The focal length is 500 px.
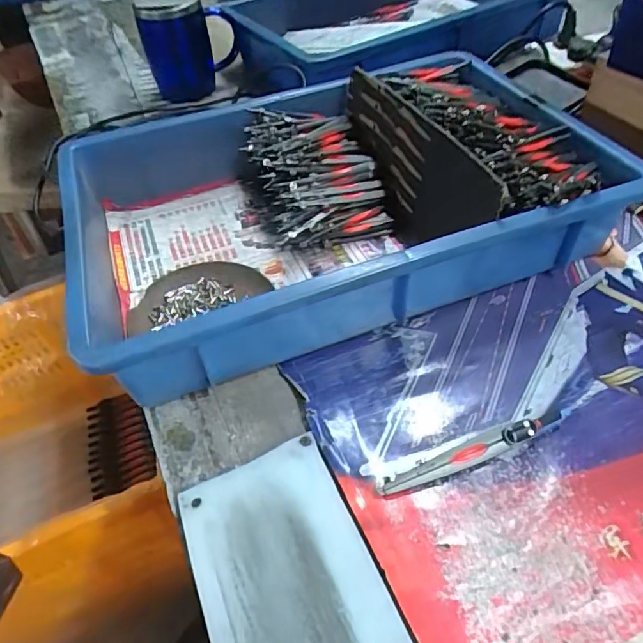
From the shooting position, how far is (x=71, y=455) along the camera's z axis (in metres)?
0.775

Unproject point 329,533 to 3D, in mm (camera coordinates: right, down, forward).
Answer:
(5, 122, 289)

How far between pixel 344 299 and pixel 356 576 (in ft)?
0.555

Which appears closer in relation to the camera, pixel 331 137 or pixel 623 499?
pixel 623 499

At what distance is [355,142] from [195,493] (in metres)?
0.369

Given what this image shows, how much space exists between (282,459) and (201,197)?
31.9 cm

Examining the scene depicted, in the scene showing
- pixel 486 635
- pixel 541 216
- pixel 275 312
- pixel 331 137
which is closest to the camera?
pixel 486 635

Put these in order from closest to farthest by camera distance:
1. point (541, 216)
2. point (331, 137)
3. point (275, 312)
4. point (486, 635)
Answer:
point (486, 635), point (275, 312), point (541, 216), point (331, 137)

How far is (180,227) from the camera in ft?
1.632

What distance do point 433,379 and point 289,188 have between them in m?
0.220

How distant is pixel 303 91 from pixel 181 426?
1.200 ft

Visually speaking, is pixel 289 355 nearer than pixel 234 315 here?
No

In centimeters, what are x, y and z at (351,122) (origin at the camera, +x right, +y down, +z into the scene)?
(3.1, -20.5, 52.1)

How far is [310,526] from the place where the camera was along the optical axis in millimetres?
291

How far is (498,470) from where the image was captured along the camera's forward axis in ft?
1.035

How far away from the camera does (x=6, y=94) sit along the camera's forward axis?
49.89 inches

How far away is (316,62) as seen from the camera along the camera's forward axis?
58.9 cm

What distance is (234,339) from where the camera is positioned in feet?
1.069

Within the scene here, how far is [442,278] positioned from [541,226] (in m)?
0.079

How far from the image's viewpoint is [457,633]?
258 millimetres

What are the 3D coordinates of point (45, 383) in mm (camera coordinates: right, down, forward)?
(-406, 92, 742)

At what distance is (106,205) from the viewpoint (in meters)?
0.517

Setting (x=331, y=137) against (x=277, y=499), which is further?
(x=331, y=137)
